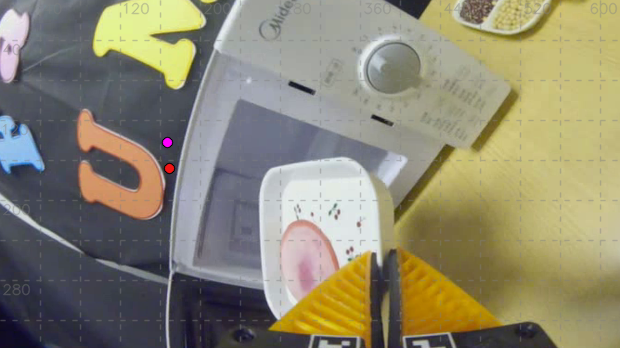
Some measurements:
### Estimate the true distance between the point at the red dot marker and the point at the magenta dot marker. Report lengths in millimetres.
Approx. 85 mm.

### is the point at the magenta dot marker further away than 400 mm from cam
Yes.

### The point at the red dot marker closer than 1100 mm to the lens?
Yes.

